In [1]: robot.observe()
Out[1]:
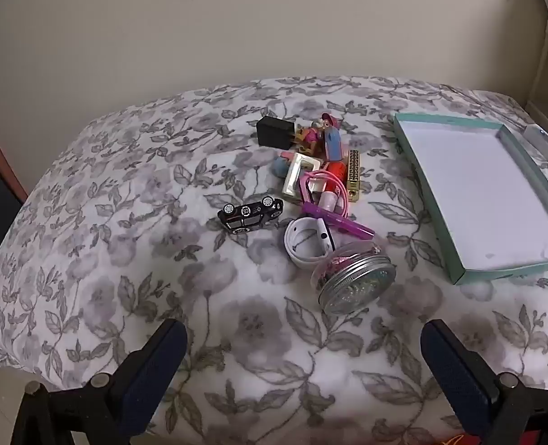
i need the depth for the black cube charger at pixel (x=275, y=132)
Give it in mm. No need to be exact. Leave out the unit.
391
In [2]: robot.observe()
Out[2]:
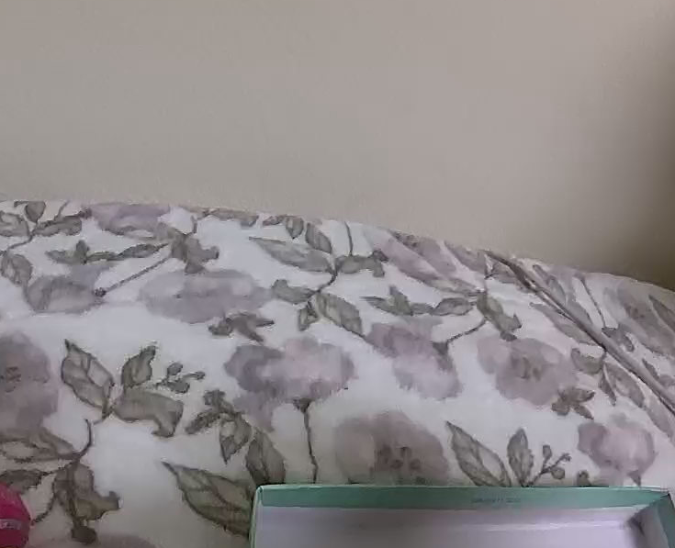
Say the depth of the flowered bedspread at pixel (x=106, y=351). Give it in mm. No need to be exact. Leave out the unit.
286
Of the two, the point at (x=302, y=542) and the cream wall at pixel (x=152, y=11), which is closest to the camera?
point at (x=302, y=542)
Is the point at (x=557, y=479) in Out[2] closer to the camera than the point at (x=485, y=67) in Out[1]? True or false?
True.
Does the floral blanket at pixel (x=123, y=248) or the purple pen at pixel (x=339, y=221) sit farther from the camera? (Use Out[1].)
floral blanket
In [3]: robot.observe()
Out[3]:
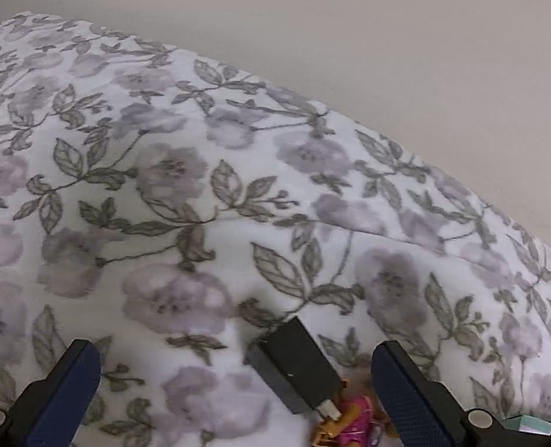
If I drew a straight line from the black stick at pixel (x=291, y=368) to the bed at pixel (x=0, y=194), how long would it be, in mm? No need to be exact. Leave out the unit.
270
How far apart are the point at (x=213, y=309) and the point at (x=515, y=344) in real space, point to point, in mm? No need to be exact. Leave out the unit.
278
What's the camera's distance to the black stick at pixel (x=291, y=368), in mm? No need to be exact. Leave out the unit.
185
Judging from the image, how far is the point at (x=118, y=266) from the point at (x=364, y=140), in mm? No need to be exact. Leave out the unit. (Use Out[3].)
279
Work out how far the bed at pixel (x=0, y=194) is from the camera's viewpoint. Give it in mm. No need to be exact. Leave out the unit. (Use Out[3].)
242
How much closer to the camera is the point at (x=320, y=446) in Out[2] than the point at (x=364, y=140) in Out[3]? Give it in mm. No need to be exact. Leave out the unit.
112
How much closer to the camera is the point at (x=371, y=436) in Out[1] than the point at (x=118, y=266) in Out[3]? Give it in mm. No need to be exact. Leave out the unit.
76
